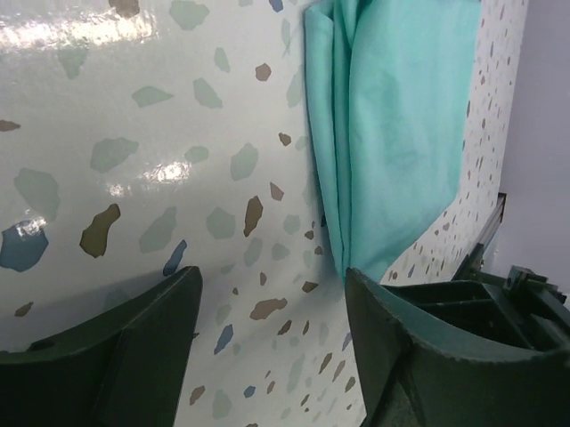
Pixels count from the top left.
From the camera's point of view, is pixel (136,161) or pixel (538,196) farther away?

pixel (538,196)

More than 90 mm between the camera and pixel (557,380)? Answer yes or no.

no

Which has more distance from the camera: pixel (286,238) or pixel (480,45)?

pixel (480,45)

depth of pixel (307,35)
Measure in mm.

approximately 177 mm

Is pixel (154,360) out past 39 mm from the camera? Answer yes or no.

yes

